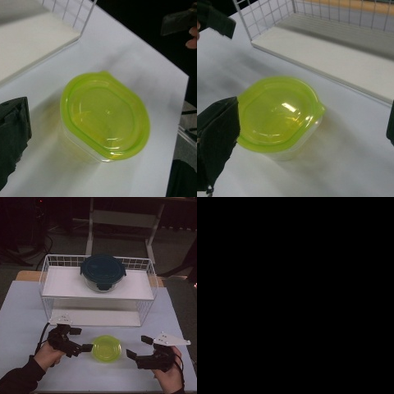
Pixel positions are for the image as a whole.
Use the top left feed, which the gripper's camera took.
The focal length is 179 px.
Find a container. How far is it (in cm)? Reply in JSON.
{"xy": [106, 114], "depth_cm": 19.8}
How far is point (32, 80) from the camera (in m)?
0.25
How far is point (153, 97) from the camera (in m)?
0.35
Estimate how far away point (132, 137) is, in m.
0.19
